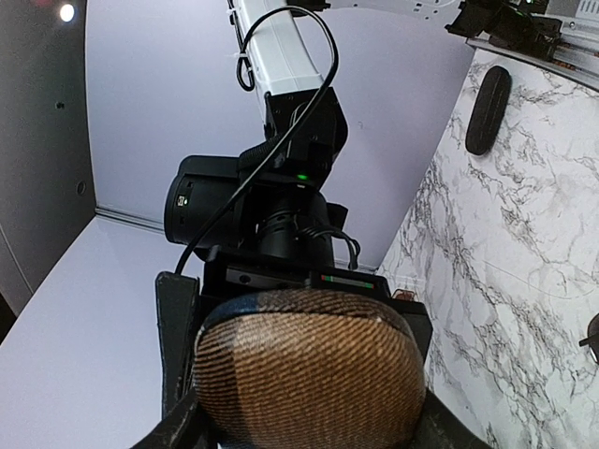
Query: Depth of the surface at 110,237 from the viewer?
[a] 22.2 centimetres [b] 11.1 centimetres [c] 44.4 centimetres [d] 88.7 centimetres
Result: d
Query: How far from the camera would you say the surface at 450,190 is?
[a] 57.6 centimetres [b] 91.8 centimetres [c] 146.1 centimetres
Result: a
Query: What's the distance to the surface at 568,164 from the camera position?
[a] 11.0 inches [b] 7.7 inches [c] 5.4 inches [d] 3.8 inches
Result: a
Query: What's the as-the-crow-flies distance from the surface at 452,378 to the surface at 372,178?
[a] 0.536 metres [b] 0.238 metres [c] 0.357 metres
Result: a
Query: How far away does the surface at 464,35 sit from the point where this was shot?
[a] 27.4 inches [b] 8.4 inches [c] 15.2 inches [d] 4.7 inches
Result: c
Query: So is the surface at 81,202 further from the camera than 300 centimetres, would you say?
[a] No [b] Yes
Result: a
